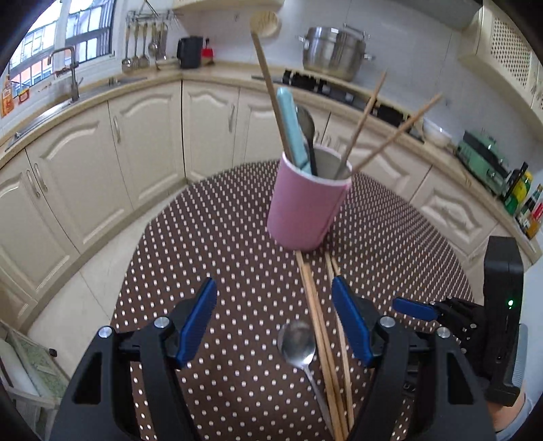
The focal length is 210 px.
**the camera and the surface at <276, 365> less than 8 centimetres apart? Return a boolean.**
false

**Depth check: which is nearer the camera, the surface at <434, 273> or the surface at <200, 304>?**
surface at <200, 304>

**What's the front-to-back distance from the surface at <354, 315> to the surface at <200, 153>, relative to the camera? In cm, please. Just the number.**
100.8

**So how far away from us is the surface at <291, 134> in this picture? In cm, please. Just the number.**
20.7

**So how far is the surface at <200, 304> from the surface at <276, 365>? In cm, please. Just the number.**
12.7

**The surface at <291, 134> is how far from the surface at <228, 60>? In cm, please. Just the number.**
154.0

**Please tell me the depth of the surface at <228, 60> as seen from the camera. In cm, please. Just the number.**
116.7

